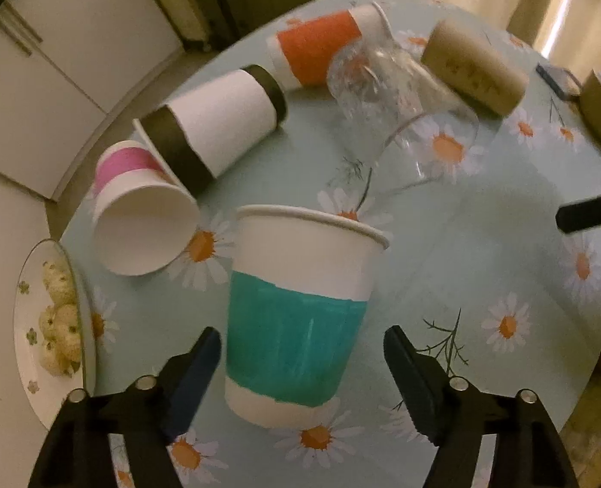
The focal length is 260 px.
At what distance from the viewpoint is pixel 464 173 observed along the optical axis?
6.34 inches

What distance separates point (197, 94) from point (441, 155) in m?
0.172

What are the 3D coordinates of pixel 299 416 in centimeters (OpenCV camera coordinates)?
(-0.1, 7.1, 9.4)

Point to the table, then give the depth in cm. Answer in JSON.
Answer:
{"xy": [496, 254], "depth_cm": 14.2}

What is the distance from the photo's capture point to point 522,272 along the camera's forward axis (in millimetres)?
134

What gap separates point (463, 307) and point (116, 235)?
0.714ft

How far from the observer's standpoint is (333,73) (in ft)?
0.485

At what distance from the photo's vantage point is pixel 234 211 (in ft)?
0.597

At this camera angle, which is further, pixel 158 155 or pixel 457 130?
pixel 457 130

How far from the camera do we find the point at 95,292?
0.189 m

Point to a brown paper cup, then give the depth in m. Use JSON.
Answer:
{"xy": [475, 70], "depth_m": 0.139}

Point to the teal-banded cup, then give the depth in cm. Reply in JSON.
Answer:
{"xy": [299, 319], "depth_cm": 9.2}

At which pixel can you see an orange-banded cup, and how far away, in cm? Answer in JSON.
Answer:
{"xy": [321, 49], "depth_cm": 15.4}

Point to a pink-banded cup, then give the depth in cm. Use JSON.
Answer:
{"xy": [140, 216], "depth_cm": 14.0}

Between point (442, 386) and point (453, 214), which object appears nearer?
point (442, 386)

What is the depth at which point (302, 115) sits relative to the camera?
0.645 ft

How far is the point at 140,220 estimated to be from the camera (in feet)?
0.464

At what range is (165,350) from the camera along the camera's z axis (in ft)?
0.532

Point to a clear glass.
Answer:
(398, 104)

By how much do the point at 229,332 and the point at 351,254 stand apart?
61mm

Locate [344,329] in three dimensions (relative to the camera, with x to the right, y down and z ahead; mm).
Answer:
(17, 34, 99)

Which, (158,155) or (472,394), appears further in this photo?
(158,155)

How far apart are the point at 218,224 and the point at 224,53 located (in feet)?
0.761
